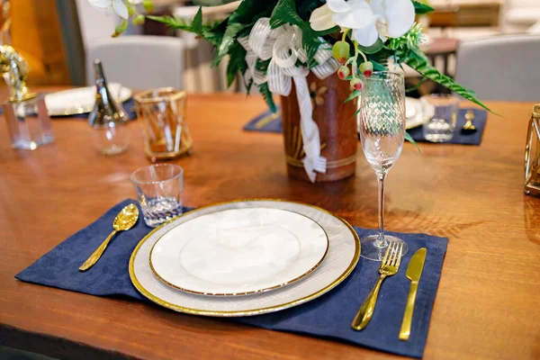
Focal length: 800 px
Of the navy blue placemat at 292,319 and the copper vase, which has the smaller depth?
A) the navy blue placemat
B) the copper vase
A) the navy blue placemat

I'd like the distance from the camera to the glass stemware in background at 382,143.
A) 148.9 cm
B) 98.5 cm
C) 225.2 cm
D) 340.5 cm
B) 98.5 cm

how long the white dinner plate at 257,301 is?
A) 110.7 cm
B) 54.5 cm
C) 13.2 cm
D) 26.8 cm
D) 26.8 cm

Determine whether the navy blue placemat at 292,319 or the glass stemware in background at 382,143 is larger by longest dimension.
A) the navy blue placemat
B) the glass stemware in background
A) the navy blue placemat

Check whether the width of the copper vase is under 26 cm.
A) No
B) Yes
B) Yes

